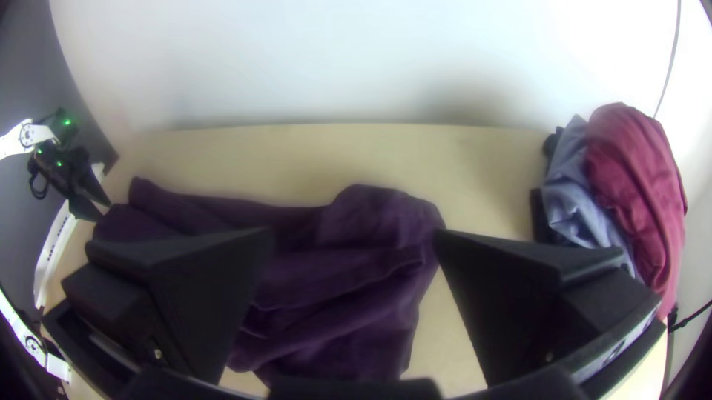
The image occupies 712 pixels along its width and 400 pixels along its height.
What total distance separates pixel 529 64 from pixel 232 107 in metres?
0.688

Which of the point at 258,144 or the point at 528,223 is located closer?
the point at 528,223

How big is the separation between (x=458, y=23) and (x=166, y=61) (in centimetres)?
71.6

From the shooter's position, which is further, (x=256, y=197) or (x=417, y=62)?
(x=417, y=62)

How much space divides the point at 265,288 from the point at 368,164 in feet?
0.689

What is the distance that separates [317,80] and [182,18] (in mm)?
377

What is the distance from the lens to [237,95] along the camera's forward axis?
564 millimetres

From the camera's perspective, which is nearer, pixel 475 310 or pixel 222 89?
pixel 475 310

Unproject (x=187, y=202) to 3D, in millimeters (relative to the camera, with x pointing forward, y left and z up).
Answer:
(315, 251, -49)

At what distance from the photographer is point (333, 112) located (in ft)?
1.819

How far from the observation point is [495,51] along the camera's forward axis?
1.232ft

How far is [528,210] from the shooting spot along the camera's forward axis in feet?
0.820

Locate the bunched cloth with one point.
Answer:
(349, 297)

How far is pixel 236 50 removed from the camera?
471mm

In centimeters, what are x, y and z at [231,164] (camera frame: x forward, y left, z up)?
(39.1, 20.9, 1.0)

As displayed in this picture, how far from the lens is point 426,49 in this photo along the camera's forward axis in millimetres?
410

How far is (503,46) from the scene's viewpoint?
0.362m

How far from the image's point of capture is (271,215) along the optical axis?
27.5cm
